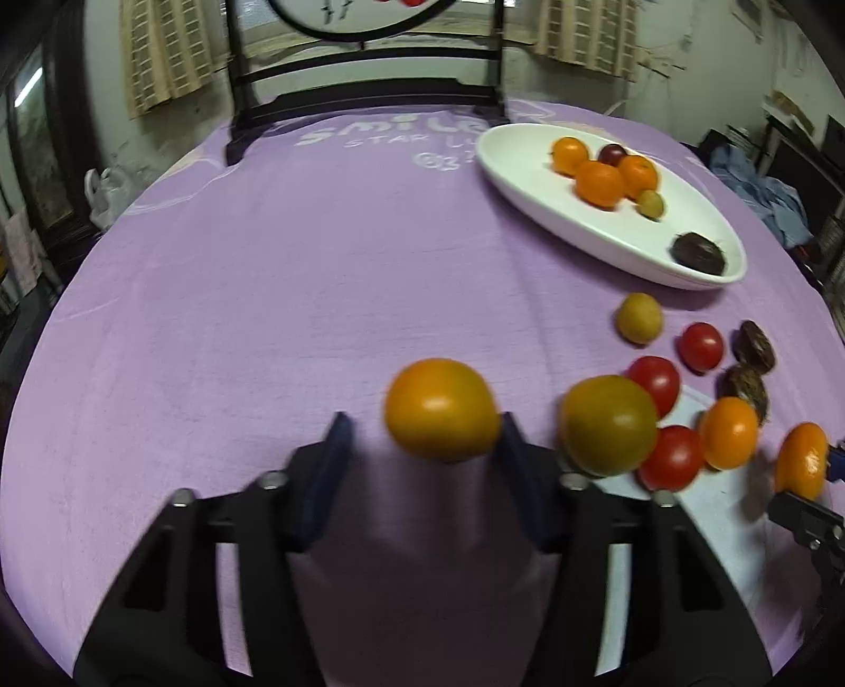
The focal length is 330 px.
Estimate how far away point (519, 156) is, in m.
0.260
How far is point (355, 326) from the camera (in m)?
0.151
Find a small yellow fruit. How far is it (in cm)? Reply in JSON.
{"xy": [638, 316], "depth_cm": 13.6}
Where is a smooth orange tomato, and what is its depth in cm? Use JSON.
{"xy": [441, 414], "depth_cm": 9.6}
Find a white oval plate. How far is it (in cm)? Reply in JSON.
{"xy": [515, 156], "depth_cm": 25.7}
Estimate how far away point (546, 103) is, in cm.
42.4
